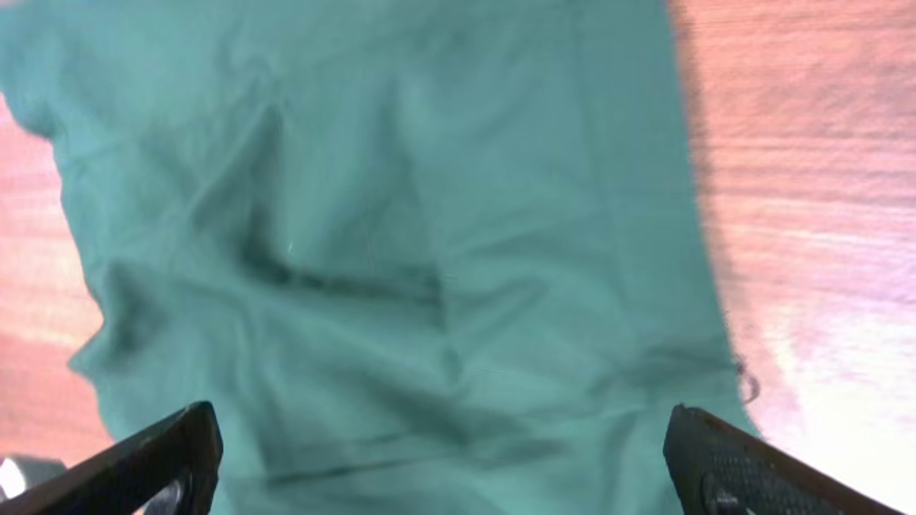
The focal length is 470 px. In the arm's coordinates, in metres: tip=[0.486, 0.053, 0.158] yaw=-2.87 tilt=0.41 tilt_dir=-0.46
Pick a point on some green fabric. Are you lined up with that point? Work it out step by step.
Green fabric: pixel (379, 208)
Going straight down, the gripper lands at: (549, 274)
Error right in the picture ≈ -0.103 m
Error up in the picture ≈ 0.034 m
Picture right, in the arm's axes = (cos(yaw), sin(yaw)) = (cos(-2.87), sin(-2.87)) = (-0.963, -0.268)
Picture up, in the arm's axes = (-sin(yaw), cos(yaw)) = (0.268, -0.963)
Move = error right * picture right + error up * picture up = -0.103 * (-0.963, -0.268) + 0.034 * (0.268, -0.963) = (0.108, -0.005) m
Goal = tip + move = (0.486, 0.053) + (0.108, -0.005) = (0.594, 0.048) m
Length of the move = sqrt(0.108^2 + (-0.005)^2) = 0.108 m
Lined up (within 0.02 m)? 0.108 >= 0.02, so no
